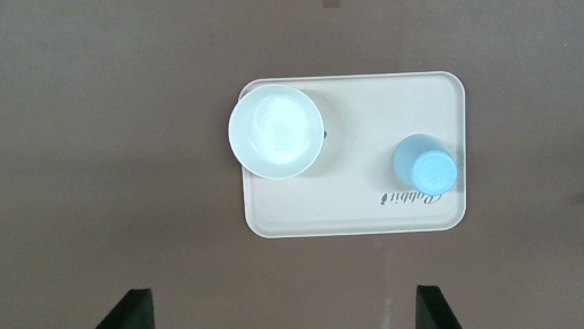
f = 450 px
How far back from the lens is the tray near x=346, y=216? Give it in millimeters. It's about 619 millimeters away.
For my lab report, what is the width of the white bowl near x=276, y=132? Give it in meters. Approximately 0.122 meters.
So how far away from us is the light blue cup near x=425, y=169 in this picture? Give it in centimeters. That's 52.3 centimeters.
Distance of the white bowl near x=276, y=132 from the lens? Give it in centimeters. Approximately 59.1 centimeters.
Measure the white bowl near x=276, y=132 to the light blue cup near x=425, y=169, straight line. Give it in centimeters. They're about 19.8 centimeters apart.
